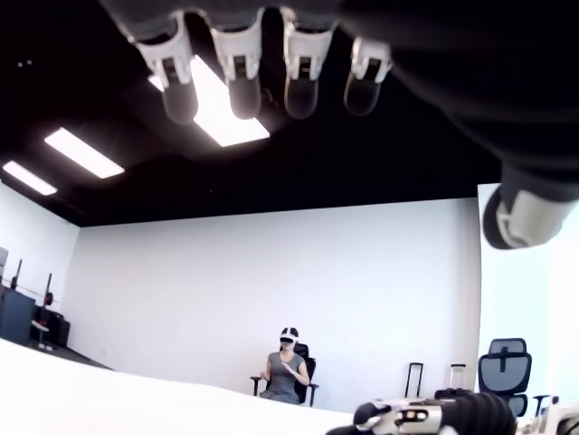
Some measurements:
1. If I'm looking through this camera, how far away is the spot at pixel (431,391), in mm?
3318
